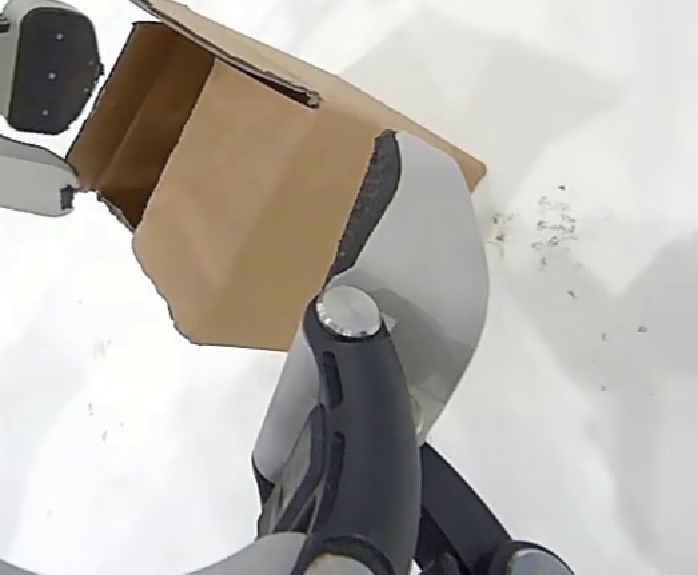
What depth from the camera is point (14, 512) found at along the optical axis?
1.368ft

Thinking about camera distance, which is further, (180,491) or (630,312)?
(180,491)

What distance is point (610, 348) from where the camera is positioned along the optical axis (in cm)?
19.8

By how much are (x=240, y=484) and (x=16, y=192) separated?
161 mm

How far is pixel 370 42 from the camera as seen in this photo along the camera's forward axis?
0.257 m

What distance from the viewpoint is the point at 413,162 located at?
0.107 metres

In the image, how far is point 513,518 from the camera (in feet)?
0.694

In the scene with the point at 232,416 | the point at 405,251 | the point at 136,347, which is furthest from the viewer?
the point at 136,347

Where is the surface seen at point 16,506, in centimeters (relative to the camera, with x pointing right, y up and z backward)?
(-22.4, -15.4, -41.6)

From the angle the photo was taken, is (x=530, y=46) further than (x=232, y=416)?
No

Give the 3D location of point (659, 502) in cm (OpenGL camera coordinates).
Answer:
(7.0, -5.0, -18.8)

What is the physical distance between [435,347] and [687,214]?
11.6cm

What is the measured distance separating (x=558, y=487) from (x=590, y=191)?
0.080 meters

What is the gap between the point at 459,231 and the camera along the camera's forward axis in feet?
0.341

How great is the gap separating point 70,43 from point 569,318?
0.680 feet

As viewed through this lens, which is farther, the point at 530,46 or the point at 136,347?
the point at 136,347

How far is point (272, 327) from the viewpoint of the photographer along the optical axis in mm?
188

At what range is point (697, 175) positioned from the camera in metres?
0.186

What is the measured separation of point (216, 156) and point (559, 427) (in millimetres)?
119

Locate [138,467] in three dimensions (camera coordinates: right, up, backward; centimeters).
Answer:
(-11.0, -9.6, -33.1)

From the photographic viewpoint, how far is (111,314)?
1.197ft

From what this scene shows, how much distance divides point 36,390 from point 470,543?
0.403 metres

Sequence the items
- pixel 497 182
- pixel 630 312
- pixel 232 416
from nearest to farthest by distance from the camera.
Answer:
pixel 630 312, pixel 497 182, pixel 232 416
